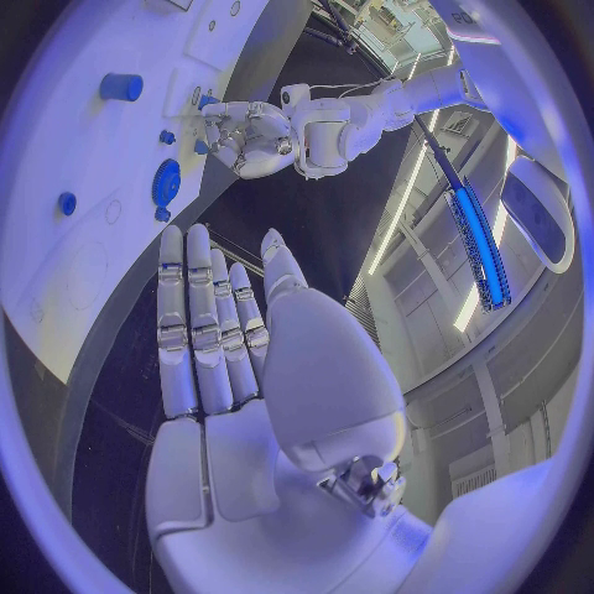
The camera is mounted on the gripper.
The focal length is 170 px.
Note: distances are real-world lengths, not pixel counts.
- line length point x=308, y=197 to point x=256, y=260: 50 cm
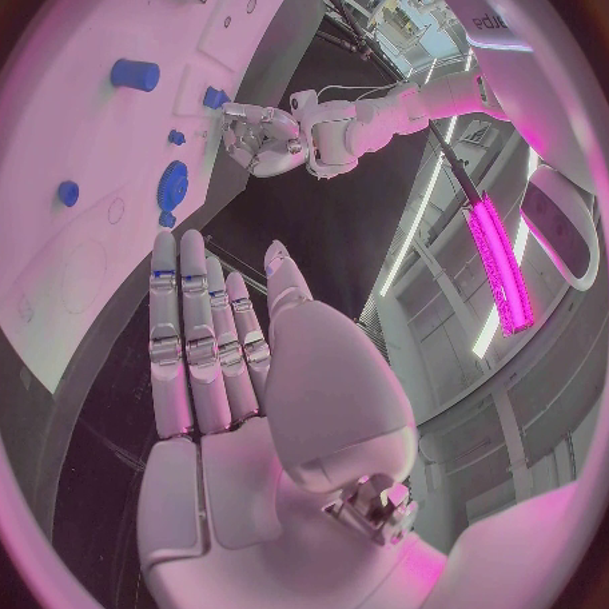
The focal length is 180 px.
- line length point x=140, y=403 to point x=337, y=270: 131 cm
